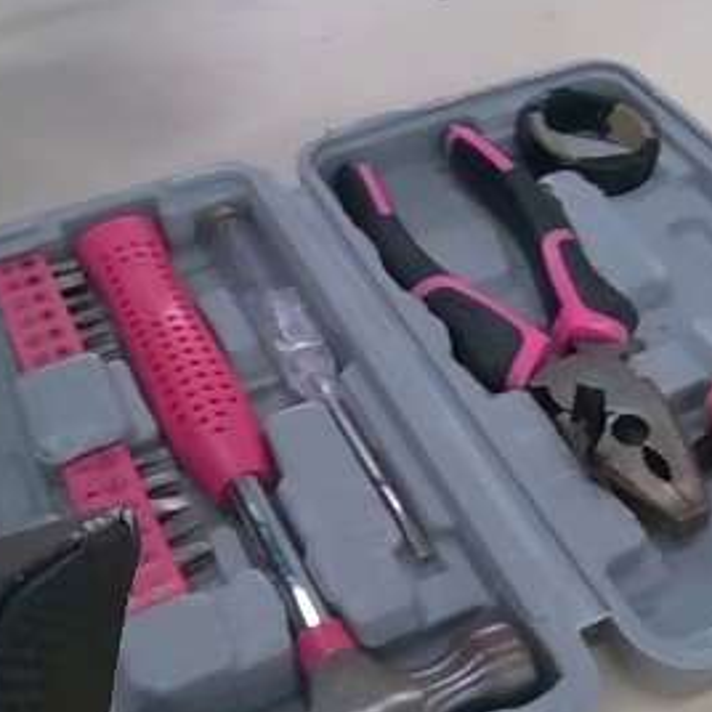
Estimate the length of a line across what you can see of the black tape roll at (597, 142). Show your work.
Physical size ≈ 4.3 cm
Opposite edges: (520, 121), (656, 158)
Apparent size = √((656 - 520)² + (158 - 121)²) = 141 px
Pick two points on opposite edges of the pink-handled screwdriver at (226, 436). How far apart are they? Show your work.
Physical size ≈ 2.0 cm
Opposite edges: (179, 460), (255, 422)
Apparent size = √((255 - 179)² + (460 - 422)²) = 85 px
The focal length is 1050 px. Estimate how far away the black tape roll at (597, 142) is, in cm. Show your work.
Depth = focal length · physical size / apparent size = 1050 · 4.3 / 141 = 32.0 cm
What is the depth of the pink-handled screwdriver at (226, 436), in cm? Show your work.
Depth = focal length · physical size / apparent size = 1050 · 2.0 / 85 = 24.7 cm
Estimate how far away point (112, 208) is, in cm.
30.3
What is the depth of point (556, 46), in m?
0.401
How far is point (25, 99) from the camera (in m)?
0.376
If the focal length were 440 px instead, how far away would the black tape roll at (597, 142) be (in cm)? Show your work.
Depth = focal length · physical size / apparent size = 440 · 4.3 / 141 = 13.4 cm
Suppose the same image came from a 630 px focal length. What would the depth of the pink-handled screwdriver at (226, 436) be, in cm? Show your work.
Depth = focal length · physical size / apparent size = 630 · 2.0 / 85 = 14.8 cm
